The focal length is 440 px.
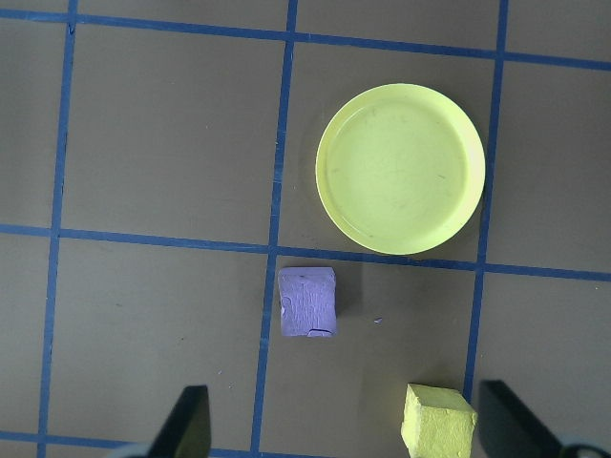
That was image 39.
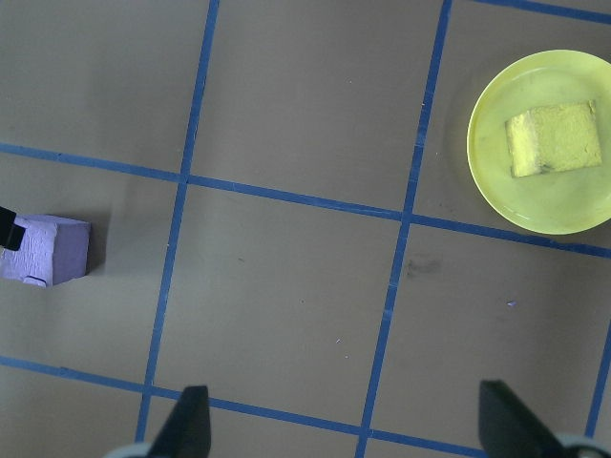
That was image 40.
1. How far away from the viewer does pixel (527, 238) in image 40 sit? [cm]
46.9 cm
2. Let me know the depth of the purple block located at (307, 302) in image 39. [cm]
46.9 cm
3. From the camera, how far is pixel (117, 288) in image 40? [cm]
49.1 cm
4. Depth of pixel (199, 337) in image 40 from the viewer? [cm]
48.9 cm
